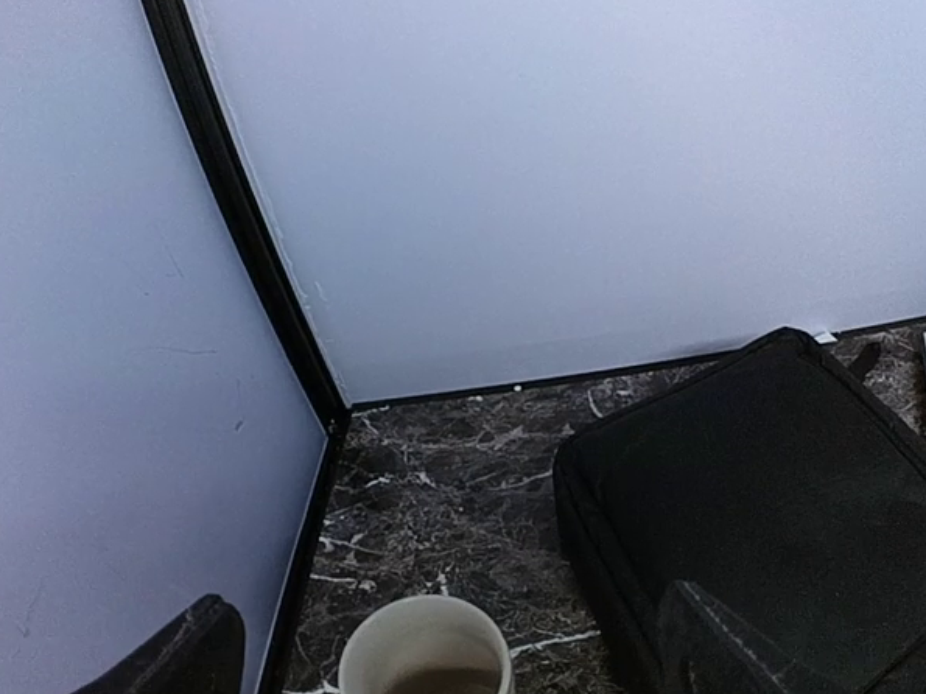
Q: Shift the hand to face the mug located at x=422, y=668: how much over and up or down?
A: Shift it 14 mm to the left and 224 mm down.
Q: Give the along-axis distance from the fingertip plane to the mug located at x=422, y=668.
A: Looks like 126 mm.
